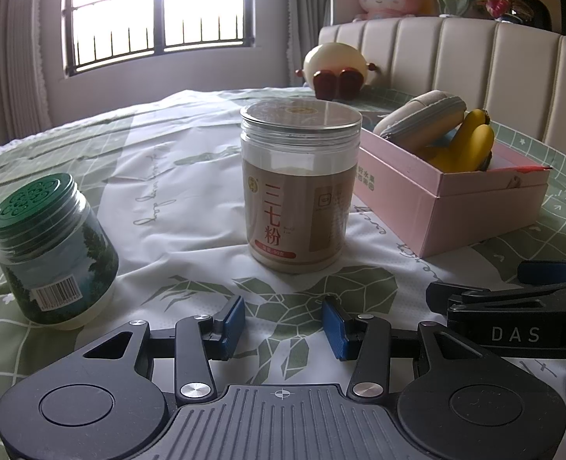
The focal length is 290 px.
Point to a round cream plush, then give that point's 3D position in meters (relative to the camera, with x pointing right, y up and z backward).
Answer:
(337, 70), at (0.176, 0.512, -0.832)

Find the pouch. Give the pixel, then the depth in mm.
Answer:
(421, 117), 204 mm

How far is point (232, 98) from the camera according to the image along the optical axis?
2.941ft

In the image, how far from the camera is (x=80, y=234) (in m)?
0.138

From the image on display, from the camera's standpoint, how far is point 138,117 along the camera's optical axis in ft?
2.395

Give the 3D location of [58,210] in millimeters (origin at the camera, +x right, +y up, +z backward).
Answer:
(-123, 12, -126)

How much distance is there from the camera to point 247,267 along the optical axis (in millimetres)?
189

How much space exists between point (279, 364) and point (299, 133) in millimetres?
113

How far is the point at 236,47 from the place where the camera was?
5.967 feet

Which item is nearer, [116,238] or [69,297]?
[69,297]

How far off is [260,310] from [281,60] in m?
2.231

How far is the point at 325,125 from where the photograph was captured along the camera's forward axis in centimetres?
14.2

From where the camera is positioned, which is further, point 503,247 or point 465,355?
point 503,247

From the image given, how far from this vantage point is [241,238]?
21.9 cm

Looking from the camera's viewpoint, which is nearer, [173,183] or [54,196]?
[54,196]

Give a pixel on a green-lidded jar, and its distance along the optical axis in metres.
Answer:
(52, 250), 0.121 metres

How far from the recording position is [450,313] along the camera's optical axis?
113 millimetres

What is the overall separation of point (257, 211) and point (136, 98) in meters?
2.067

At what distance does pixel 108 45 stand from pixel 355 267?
2.264 m

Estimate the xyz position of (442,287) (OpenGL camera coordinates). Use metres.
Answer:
(0.091, -0.032, -0.146)
